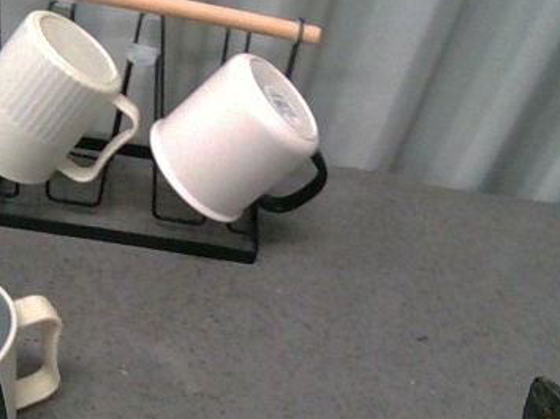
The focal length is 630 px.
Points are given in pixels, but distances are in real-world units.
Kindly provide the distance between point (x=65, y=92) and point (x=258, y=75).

~13.0 cm

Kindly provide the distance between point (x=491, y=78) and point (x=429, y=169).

~11.9 cm

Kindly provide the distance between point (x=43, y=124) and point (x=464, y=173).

~46.5 cm

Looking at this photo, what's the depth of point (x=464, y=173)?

~71.2 cm

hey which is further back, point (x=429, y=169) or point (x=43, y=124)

Point (x=429, y=169)

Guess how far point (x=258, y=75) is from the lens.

~43.7 cm

